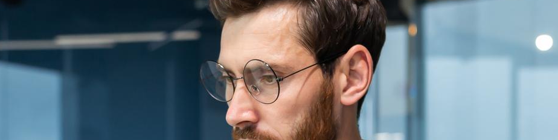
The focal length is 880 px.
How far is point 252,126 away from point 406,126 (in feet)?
8.28

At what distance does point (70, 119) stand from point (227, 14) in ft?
9.36

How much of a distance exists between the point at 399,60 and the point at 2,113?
187cm

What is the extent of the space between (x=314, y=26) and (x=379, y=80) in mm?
2477

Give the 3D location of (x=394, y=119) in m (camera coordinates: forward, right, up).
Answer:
(3.80, 0.49, -0.21)

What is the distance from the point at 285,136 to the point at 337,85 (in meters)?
0.12

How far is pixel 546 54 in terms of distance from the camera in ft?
12.0

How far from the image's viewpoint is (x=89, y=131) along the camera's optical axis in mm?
4093

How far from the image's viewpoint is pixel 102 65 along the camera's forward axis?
4133 mm

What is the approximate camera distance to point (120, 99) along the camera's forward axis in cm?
411

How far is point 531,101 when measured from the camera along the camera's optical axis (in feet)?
12.0

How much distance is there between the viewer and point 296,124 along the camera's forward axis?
133 centimetres

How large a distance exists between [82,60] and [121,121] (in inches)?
13.6

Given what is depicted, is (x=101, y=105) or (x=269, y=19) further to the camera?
(x=101, y=105)

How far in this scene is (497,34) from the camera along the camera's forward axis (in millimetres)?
3725

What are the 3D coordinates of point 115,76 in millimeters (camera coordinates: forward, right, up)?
(4129, -778, -32)

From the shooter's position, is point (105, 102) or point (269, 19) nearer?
point (269, 19)

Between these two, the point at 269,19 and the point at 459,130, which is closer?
the point at 269,19

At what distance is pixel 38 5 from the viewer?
13.5 feet

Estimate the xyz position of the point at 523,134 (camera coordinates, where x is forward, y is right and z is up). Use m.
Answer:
(3.67, 1.00, -0.26)

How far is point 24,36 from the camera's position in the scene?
4.13 meters
